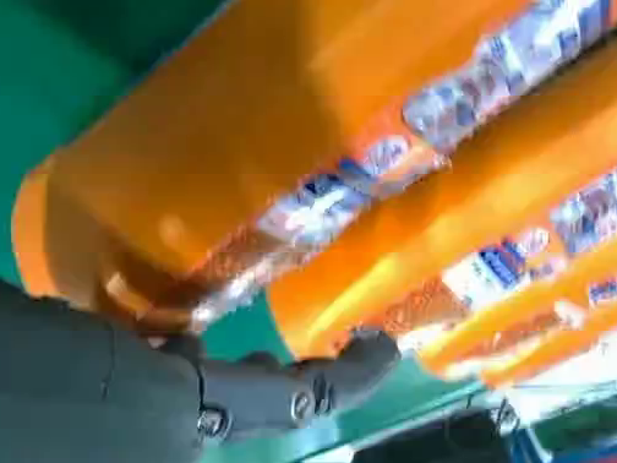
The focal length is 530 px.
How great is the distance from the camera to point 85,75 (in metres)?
0.161

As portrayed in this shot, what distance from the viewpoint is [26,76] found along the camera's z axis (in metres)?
0.156

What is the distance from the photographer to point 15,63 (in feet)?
0.496

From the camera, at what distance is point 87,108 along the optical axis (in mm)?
172

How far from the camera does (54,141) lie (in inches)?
7.05

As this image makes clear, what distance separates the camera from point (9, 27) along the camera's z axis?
0.141m

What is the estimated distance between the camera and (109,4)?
0.475 ft

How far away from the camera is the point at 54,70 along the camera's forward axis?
157 mm

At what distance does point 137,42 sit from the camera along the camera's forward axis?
0.157 metres
